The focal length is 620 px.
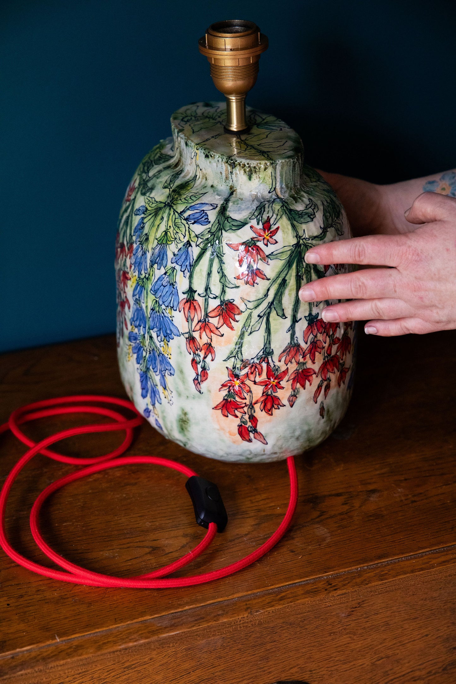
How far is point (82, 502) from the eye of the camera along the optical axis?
2.20ft

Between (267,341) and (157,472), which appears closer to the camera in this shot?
(267,341)

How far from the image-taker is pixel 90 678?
0.55 metres

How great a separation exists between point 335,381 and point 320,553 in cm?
17

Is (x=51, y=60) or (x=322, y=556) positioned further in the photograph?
(x=51, y=60)

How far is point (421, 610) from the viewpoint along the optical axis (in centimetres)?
63

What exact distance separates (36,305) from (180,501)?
40 cm

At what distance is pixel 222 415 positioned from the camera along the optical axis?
62 cm

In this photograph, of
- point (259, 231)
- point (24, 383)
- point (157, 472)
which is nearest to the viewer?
point (259, 231)

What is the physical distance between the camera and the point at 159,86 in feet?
2.65

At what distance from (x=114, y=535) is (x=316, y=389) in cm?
26

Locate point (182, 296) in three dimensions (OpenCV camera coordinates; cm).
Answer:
(-4, -4, 58)

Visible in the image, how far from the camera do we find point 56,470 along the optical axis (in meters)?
0.71

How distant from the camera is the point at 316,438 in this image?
66 cm

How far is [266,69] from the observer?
83 centimetres

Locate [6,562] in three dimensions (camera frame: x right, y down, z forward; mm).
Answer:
(-219, 218, 609)

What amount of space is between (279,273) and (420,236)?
0.45 feet

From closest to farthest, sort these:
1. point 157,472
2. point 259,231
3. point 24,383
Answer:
1. point 259,231
2. point 157,472
3. point 24,383

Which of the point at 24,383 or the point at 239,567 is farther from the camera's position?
the point at 24,383

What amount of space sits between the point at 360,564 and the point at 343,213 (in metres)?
0.35

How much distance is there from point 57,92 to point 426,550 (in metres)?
0.68

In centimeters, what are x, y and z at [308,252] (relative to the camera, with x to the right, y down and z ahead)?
(7, -8, 57)

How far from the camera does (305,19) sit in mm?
816
